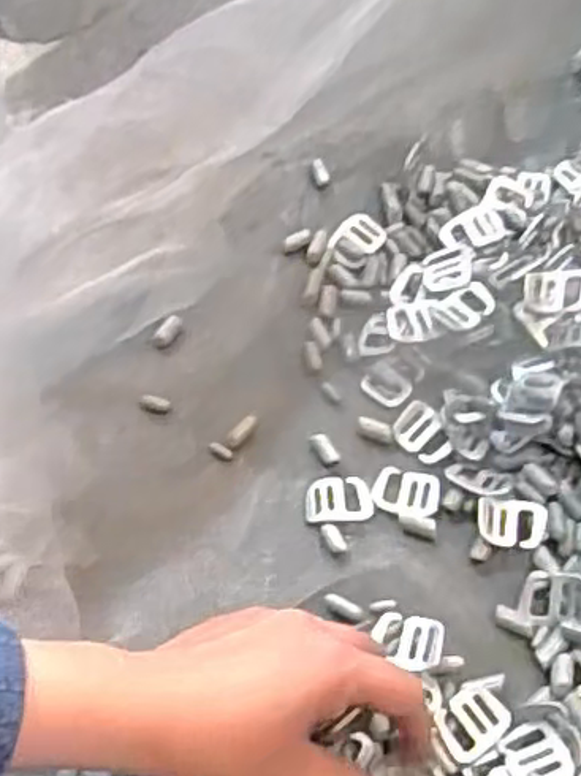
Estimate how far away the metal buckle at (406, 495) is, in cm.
48.4
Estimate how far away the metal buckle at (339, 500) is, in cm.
48.2
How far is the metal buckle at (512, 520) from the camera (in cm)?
46.5
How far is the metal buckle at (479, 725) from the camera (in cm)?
42.2
